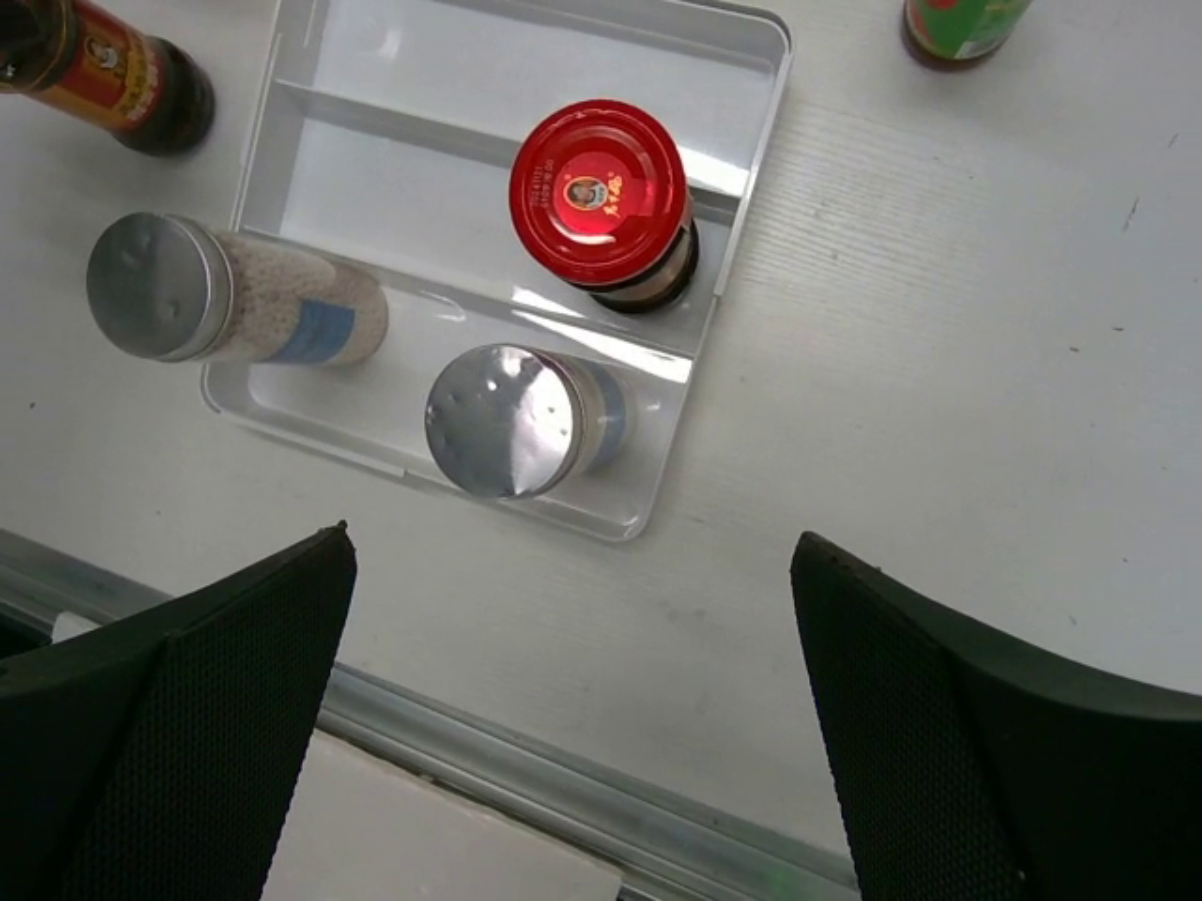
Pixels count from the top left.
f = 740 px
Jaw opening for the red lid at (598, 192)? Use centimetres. 6.5 centimetres
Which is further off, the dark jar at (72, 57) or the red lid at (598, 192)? the dark jar
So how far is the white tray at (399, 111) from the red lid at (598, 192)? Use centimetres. 20.3 centimetres
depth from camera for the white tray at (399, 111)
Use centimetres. 40.7 centimetres
